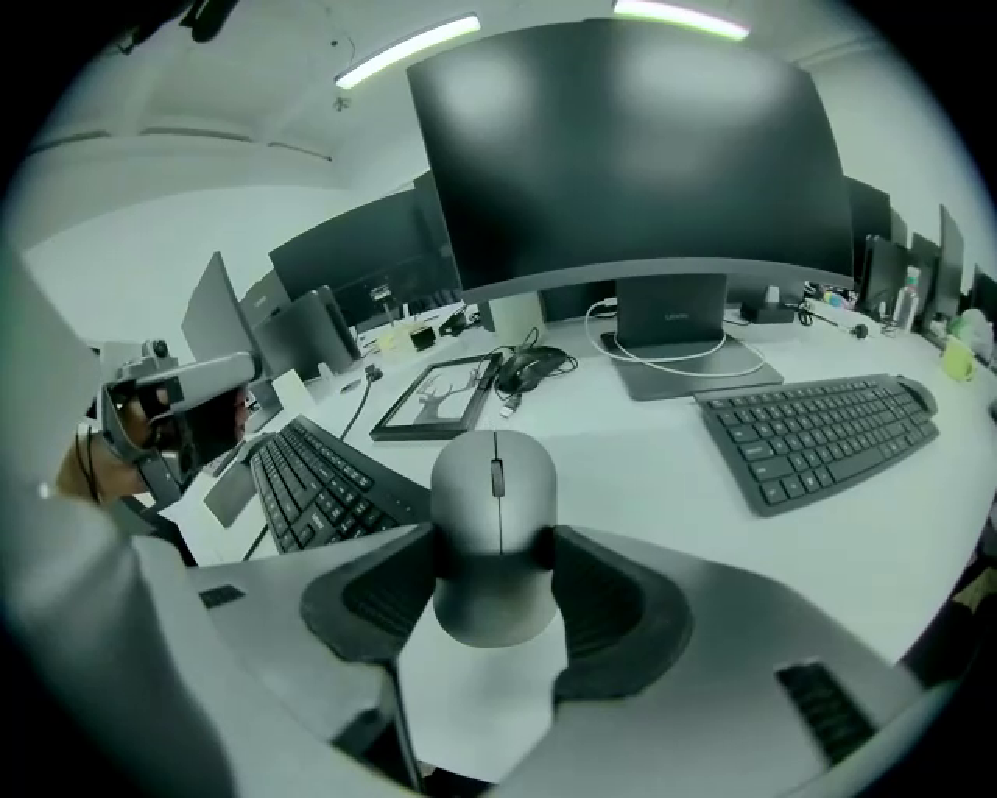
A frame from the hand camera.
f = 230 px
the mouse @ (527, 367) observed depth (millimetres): 306
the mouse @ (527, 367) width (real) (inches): 2.2
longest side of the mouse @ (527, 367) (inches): 3.8
